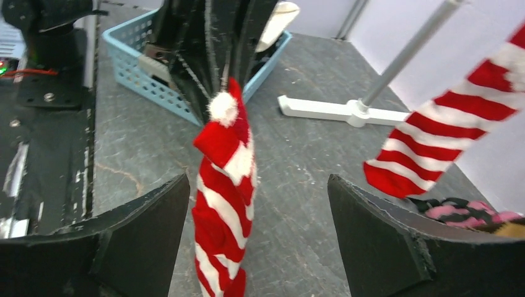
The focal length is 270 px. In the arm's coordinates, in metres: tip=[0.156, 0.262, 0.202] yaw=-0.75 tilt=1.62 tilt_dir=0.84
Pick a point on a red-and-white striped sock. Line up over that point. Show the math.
Red-and-white striped sock: at (219, 190)
Where the gripper would land: (247, 197)
Gap right in the image ≈ -0.016 m
Gap up in the image ≈ 0.008 m
Image right, in the arm's axes = (cos(yaw), sin(yaw)) = (cos(-0.75), sin(-0.75)) = (0.732, -0.682)
Image up, in the arm's axes = (-sin(yaw), cos(yaw)) = (0.682, 0.732)
Move = gap right × image right + gap up × image up = -0.016 × (0.732, -0.682) + 0.008 × (0.682, 0.732) = (-0.006, 0.017) m
Goal = tip + move = (0.156, 0.262) + (-0.006, 0.017) = (0.150, 0.279) m
Length of the move = √((-0.006)² + 0.017²) = 0.018 m
Lined up already (within 0.02 m)? 0.018 < 0.02, so yes
